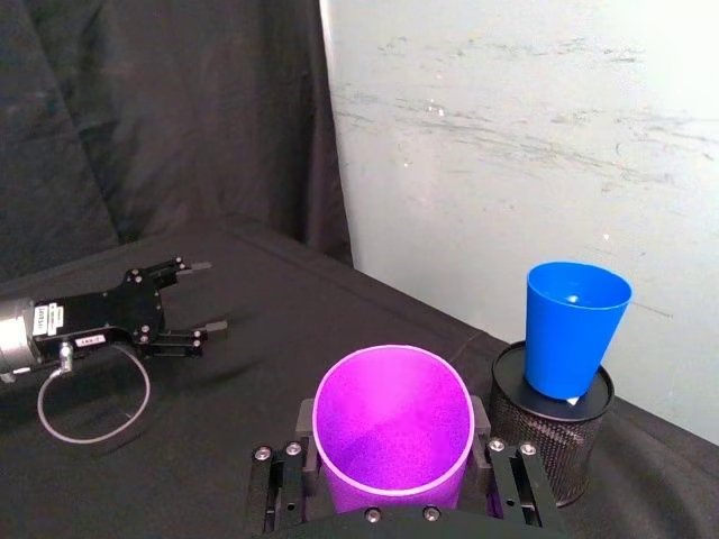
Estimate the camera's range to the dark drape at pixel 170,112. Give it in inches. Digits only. 30.2
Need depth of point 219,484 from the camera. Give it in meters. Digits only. 0.365
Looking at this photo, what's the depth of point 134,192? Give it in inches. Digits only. 30.5
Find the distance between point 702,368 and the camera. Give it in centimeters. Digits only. 61.3
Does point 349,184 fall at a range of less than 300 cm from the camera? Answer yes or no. Yes.
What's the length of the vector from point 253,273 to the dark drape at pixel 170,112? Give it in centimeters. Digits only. 33.8
